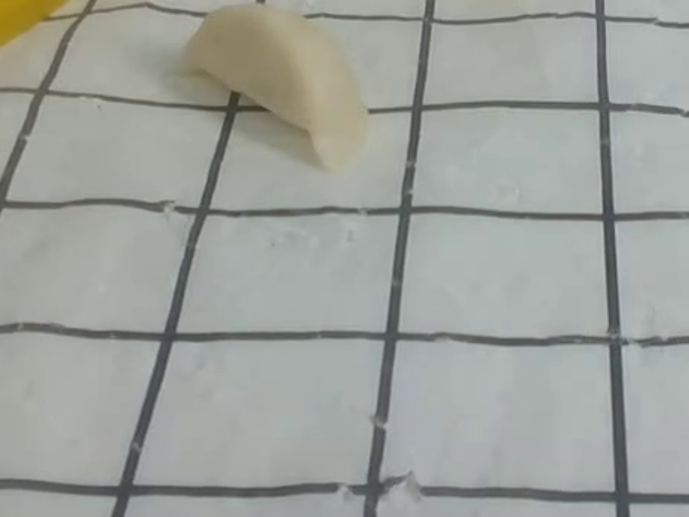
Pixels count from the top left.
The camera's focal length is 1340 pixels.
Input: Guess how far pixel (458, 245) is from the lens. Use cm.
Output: I'd estimate 31.2 centimeters.
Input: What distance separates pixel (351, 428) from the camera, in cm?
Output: It's 27.6 centimeters away.
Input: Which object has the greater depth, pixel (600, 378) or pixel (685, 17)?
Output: My answer is pixel (685, 17).
